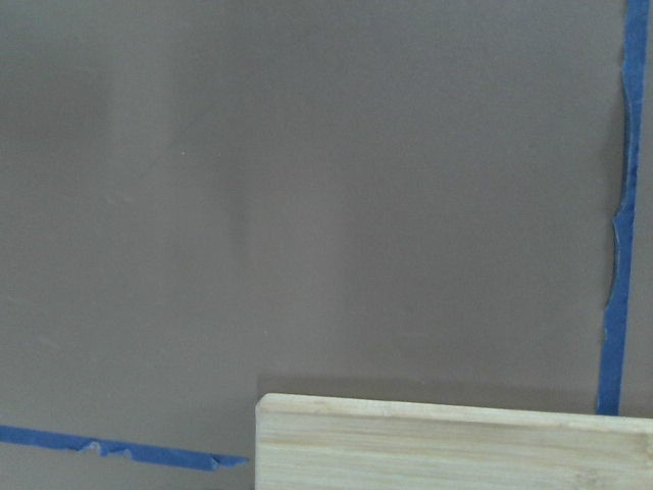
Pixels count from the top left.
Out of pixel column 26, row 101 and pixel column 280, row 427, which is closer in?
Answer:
pixel column 280, row 427
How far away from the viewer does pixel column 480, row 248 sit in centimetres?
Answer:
23.2
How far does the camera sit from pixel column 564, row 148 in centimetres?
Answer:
22.4
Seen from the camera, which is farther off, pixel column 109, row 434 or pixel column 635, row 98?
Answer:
pixel column 109, row 434
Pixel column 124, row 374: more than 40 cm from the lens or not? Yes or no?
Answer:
no
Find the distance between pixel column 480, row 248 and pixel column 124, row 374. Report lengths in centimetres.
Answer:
20.5
